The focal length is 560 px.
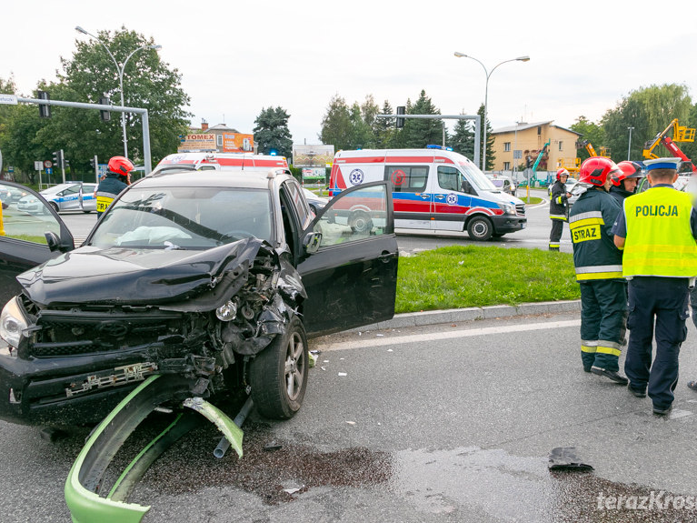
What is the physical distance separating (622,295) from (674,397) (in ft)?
2.88

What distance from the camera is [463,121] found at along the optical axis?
63.8 m

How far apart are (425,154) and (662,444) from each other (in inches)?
473

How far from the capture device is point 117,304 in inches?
117

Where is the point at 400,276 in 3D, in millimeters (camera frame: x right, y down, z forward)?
(797, 223, 8624)

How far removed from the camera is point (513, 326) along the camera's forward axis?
255 inches

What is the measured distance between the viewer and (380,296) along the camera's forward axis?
16.7ft

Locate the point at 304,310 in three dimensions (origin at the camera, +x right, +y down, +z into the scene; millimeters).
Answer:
(-353, 399, 4584)

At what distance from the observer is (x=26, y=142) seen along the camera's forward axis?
197 ft

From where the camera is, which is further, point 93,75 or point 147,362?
point 93,75

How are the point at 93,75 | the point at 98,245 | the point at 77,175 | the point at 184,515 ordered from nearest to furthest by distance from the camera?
the point at 184,515 → the point at 98,245 → the point at 93,75 → the point at 77,175

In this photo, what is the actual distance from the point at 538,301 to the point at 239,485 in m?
5.26

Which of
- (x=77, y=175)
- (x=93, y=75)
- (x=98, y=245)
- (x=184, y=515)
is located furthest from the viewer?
(x=77, y=175)

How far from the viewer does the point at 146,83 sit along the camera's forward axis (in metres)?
49.7

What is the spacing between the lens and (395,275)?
5.14 metres

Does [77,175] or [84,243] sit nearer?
[84,243]

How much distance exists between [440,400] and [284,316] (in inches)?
56.2

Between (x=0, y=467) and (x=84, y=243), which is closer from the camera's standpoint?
(x=0, y=467)

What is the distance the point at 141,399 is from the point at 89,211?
81.4ft

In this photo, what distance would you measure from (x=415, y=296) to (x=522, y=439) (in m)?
3.71

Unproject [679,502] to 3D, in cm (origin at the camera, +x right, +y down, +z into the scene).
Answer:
(174, 127, 292)

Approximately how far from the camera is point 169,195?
184 inches

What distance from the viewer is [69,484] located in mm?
2602
